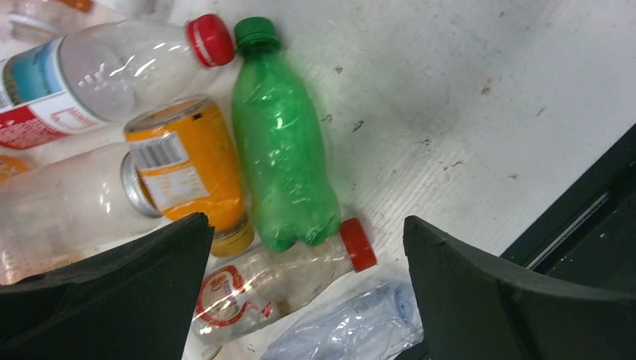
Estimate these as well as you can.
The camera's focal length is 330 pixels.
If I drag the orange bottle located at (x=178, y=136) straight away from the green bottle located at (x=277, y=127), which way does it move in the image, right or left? left
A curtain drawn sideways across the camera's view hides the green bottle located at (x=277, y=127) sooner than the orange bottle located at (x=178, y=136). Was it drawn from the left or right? right
